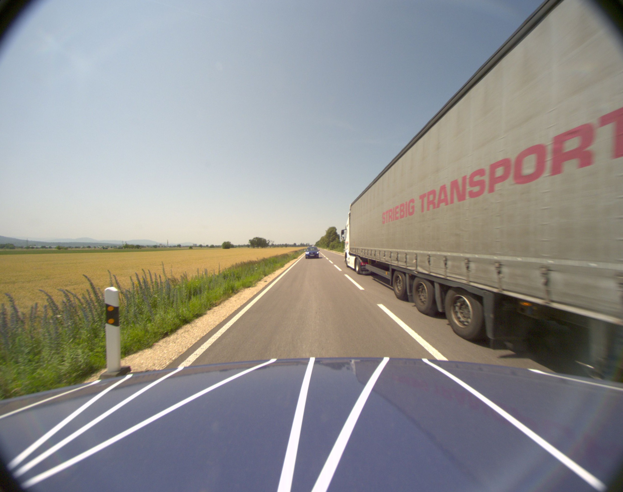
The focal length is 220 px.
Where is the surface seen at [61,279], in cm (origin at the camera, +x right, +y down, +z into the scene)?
(-1702, 213, 1483)

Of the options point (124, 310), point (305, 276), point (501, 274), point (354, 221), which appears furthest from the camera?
point (354, 221)

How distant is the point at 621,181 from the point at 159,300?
8186mm

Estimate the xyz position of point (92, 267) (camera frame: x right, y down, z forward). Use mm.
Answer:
(-24492, 2060, 24361)

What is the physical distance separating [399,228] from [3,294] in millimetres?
16914

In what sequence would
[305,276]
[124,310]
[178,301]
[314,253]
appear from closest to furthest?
[124,310], [178,301], [305,276], [314,253]

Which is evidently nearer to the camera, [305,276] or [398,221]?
[398,221]

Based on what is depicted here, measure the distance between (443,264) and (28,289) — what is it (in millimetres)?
18937

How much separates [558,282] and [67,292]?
16770 mm

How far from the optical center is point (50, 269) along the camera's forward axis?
833 inches

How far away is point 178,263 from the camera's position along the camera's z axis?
27474mm

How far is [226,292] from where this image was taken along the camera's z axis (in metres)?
7.87

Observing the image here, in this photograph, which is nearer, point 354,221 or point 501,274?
point 501,274

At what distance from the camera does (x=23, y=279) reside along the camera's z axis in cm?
1559

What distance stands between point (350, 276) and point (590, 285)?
33.6 ft

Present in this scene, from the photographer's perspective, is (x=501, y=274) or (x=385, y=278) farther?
(x=385, y=278)

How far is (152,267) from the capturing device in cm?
2302

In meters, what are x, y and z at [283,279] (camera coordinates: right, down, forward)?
(-1.51, 1.60, 11.12)

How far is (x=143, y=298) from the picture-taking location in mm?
5459

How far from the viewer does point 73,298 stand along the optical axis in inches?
383

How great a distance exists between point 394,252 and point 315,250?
24.0 metres

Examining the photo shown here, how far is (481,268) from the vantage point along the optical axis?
2.95 m

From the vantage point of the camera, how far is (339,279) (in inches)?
428
